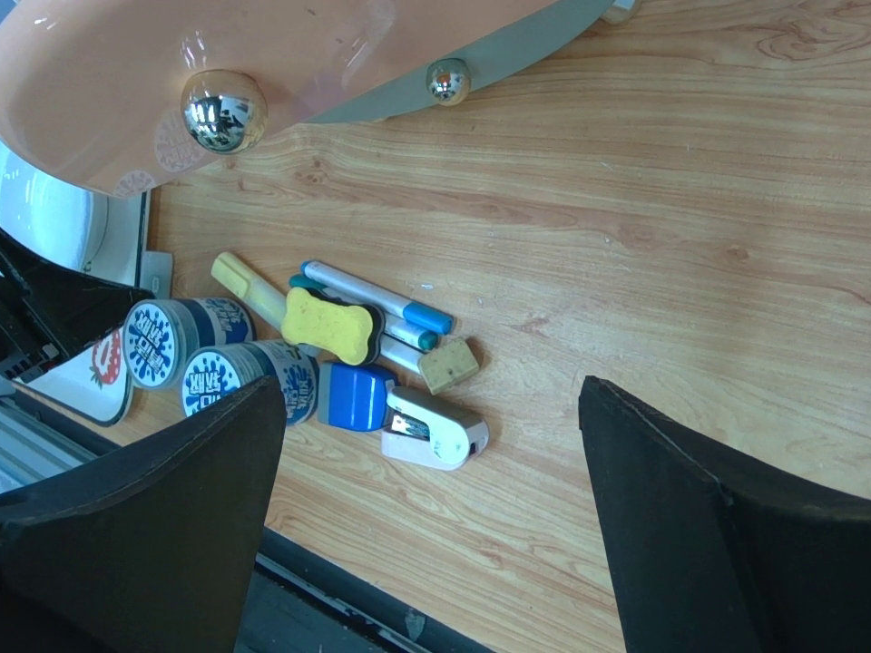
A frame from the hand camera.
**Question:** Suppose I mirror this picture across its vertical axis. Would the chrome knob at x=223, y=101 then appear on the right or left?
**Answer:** Right

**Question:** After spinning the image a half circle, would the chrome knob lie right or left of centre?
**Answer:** Right

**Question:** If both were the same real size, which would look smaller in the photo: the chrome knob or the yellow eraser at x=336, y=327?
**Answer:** The yellow eraser

